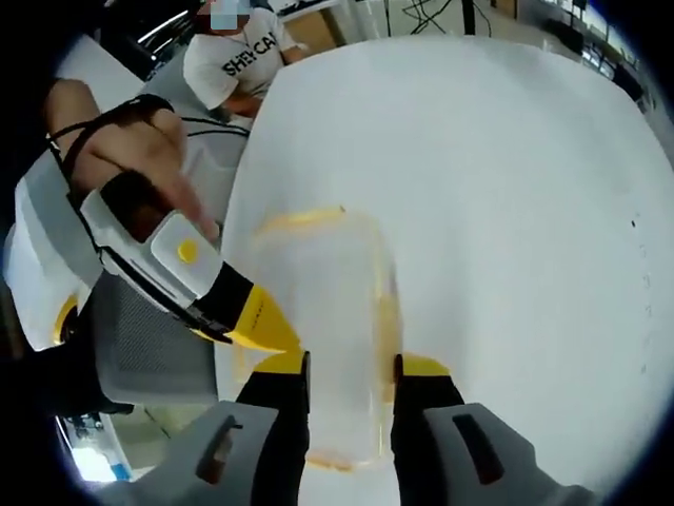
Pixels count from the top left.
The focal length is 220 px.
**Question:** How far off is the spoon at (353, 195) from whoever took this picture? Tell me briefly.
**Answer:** I can't tell, because I don't see any spoon.

**Question:** Can the camera see the container right now?
**Answer:** Yes

